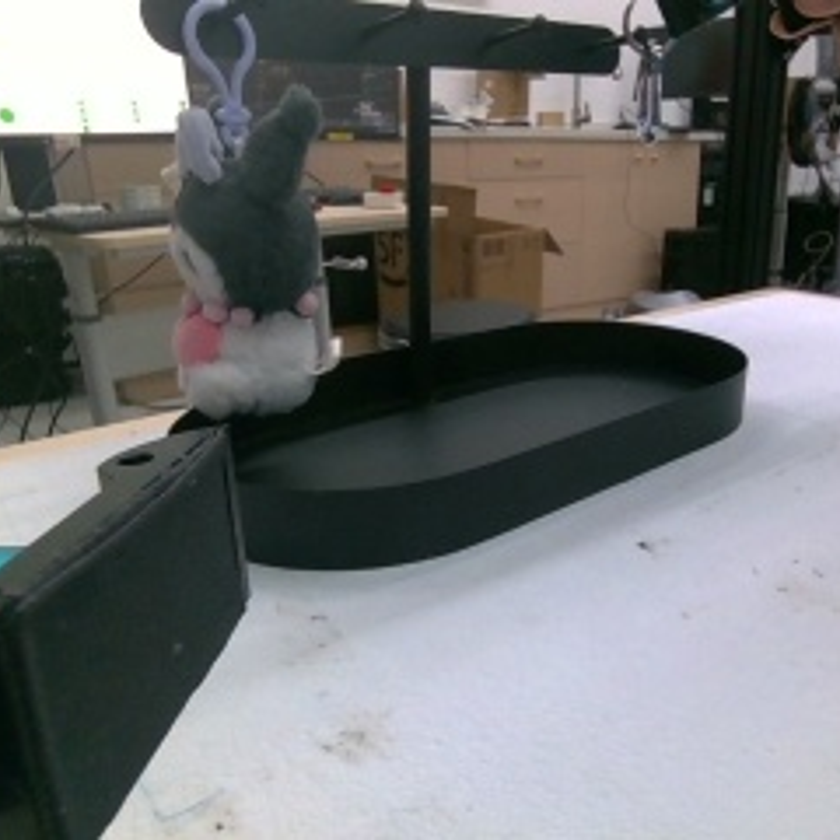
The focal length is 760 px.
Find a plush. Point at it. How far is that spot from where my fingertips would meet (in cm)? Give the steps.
Where the fingertips would meet: pixel (593, 470), depth: about 11.4 cm
Plush: pixel (253, 330), depth: about 30.1 cm
Ahead = object depth - fingertip depth = 30.1 - 11.4 = 18.7 cm
Right of the fingertips: about -11.9 cm
Down from the fingertips: about -4.3 cm
Straight-line distance = sqrt(ahead^2 + right^2 + down^2) = sqrt(18.7^2 + (-11.9)^2 + (-4.3)^2) = 22.6 cm
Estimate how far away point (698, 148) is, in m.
3.510
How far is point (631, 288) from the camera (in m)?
3.476
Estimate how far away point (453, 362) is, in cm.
43.9
